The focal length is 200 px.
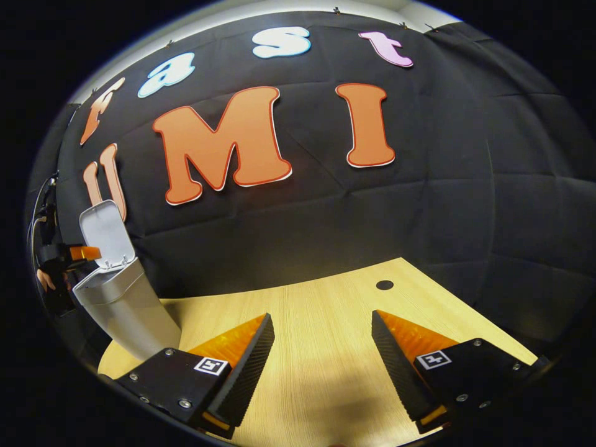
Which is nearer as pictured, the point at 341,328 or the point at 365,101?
the point at 341,328

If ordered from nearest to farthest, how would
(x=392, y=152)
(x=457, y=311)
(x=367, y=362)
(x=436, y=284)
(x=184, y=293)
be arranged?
(x=367, y=362) → (x=457, y=311) → (x=436, y=284) → (x=392, y=152) → (x=184, y=293)

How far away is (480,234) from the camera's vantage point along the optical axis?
1.797ft

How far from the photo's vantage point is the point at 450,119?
48.6 cm

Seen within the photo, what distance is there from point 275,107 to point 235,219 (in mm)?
388

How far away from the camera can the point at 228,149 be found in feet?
1.611

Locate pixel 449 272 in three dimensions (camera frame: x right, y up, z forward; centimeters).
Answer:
(66.7, -24.6, 66.4)

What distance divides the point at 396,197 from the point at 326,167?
10.76 inches

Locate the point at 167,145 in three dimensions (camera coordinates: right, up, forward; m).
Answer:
(-0.395, 0.263, 0.455)

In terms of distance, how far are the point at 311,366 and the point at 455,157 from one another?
0.873 m

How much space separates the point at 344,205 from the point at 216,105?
52.9cm

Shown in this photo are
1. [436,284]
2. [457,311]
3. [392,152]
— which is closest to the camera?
[457,311]

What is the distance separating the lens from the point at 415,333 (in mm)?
88

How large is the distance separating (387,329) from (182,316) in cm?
71.7

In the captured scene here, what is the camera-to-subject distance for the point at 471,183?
1.706 feet

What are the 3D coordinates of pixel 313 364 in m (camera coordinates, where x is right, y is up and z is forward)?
(0.025, -0.337, 0.320)

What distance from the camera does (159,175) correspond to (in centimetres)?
47.9

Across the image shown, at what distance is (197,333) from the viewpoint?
0.462m

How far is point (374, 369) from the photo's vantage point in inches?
10.49

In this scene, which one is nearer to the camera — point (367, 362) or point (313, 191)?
point (367, 362)

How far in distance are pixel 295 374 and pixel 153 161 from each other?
732mm

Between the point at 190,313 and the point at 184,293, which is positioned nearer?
the point at 190,313

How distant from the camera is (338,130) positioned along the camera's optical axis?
20.51 inches
